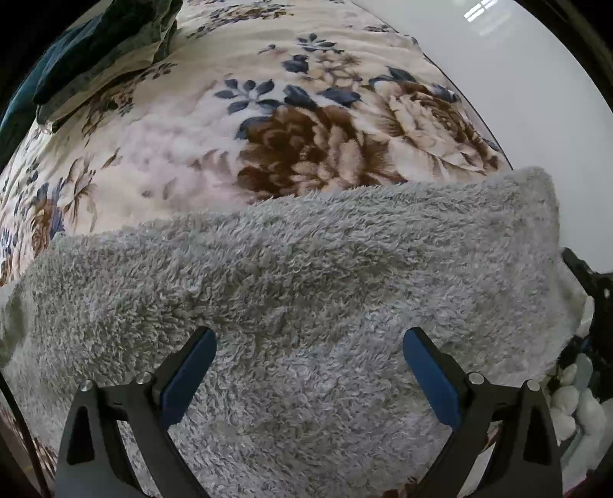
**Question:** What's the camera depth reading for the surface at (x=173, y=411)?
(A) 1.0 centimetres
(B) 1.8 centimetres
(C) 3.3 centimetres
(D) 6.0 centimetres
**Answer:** (D)

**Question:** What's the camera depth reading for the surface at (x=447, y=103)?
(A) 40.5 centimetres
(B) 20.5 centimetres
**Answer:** (B)

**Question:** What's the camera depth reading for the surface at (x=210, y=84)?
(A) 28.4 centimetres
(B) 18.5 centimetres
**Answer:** (B)

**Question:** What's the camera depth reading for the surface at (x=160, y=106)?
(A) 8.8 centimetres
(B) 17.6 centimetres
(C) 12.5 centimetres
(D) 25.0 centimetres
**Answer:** (B)

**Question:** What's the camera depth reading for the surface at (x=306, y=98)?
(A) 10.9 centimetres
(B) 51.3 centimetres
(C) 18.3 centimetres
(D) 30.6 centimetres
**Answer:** (C)

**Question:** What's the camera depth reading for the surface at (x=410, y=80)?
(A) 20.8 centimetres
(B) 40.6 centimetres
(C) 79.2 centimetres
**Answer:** (A)

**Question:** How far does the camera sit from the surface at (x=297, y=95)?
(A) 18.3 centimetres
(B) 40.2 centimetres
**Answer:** (A)

